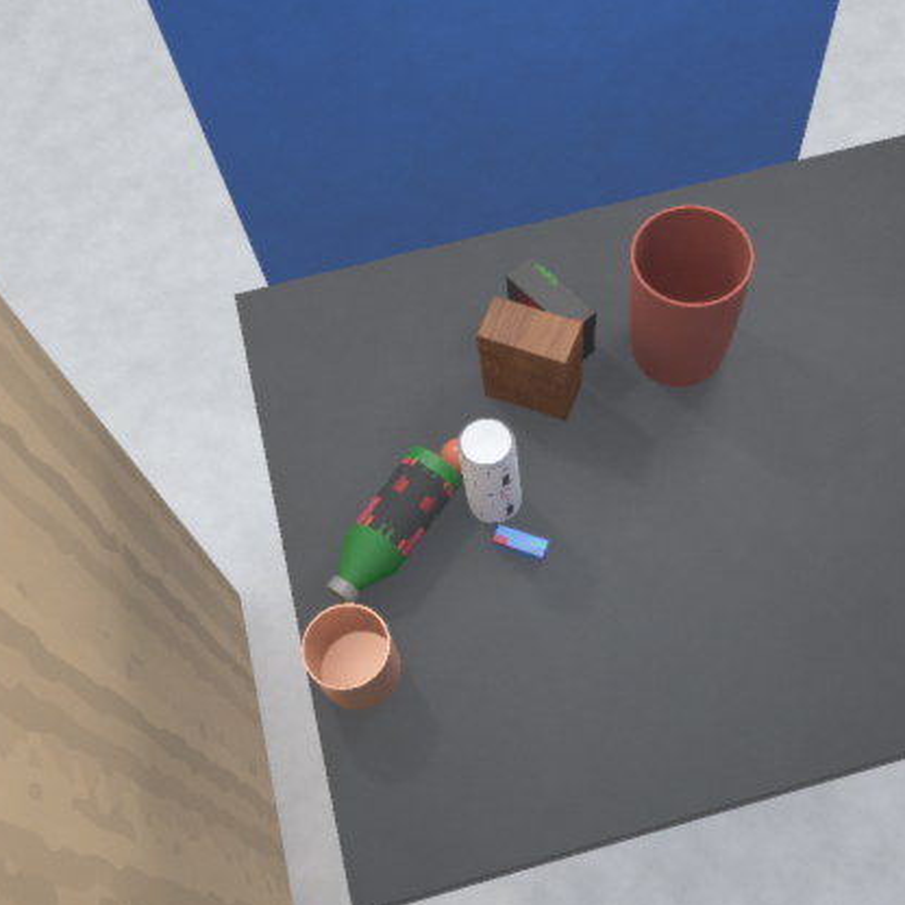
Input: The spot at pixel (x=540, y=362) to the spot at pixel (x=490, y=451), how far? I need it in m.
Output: 0.120 m
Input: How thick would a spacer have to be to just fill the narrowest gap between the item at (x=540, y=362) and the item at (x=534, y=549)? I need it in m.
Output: 0.138 m
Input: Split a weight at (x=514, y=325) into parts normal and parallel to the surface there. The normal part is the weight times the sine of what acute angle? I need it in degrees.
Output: 90°
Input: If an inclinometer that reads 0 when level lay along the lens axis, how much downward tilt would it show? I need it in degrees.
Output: 63°
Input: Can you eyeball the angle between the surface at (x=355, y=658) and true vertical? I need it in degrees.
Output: 90°
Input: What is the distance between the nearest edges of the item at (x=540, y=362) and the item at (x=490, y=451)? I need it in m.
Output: 0.082 m
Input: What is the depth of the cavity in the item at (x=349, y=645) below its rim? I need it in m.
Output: 0.076 m
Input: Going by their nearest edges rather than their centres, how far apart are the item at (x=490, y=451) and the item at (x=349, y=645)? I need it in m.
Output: 0.149 m
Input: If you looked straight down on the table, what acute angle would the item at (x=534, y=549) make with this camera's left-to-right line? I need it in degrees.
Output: 22°
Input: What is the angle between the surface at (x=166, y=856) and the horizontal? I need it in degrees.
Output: 90°
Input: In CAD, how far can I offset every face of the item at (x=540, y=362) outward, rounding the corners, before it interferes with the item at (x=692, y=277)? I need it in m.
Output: 0.055 m
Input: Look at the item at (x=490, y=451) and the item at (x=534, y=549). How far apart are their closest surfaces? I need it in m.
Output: 0.007 m
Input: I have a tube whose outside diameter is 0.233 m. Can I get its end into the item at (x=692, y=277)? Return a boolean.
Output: false
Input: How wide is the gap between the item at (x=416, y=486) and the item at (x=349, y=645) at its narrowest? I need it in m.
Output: 0.017 m
